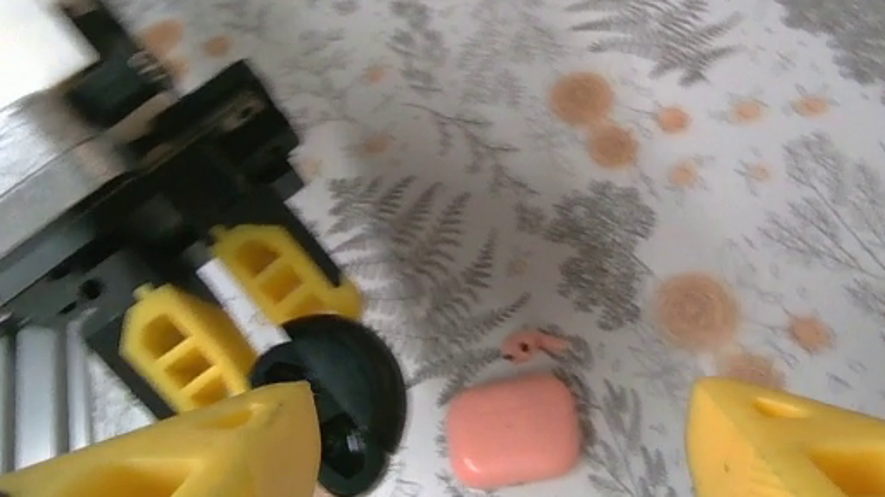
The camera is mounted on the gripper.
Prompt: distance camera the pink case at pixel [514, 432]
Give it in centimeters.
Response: approx. 29.8 cm

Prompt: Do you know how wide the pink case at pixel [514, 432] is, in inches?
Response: approx. 2.3 in

